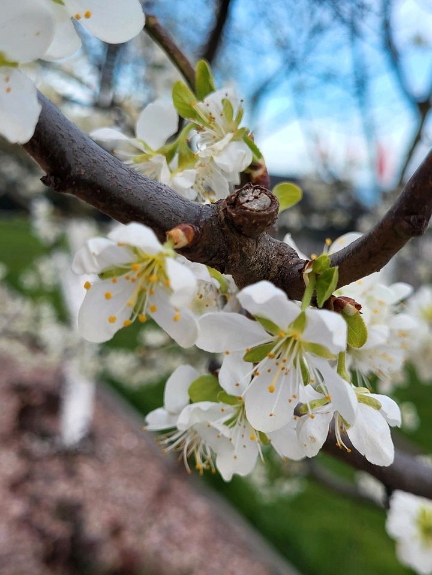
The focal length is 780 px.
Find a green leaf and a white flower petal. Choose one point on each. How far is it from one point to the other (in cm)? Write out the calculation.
Green leaf: at (203, 80), depth ≈ 17.1 cm
White flower petal: at (228, 332), depth ≈ 14.2 cm
Gap in the image plane ≈ 5.4 cm
Depth gap = 17.1 - 14.2 = 2.9 cm
Distance = √(gap in the image plane² + depth gap²) = √(5.4² + 2.9²) = 6.1 cm
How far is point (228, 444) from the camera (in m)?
0.173
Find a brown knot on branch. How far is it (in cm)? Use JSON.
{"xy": [252, 209], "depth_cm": 13.8}
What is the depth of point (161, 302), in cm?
14.1
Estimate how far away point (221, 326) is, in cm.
14.1
